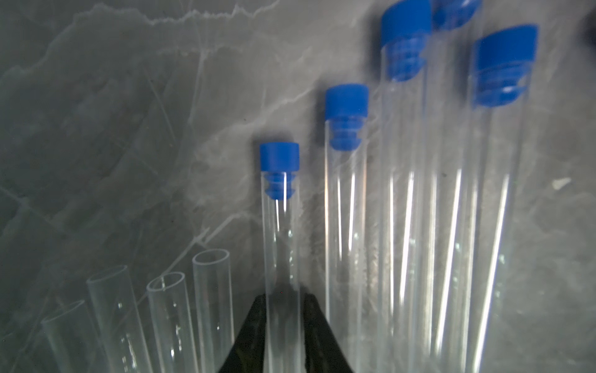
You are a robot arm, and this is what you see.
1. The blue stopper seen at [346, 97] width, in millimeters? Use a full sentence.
The physical width of the blue stopper seen at [346, 97] comes out to 15mm.
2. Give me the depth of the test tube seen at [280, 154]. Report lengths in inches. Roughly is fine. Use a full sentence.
In camera coordinates, the test tube seen at [280, 154] has a depth of 3in.
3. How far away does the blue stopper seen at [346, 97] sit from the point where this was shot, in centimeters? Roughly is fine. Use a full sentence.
The estimated depth of the blue stopper seen at [346, 97] from the camera is 7cm.
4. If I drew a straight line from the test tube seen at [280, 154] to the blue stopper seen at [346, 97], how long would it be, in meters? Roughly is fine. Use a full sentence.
Going straight from the test tube seen at [280, 154] to the blue stopper seen at [346, 97] covers 0.03m.
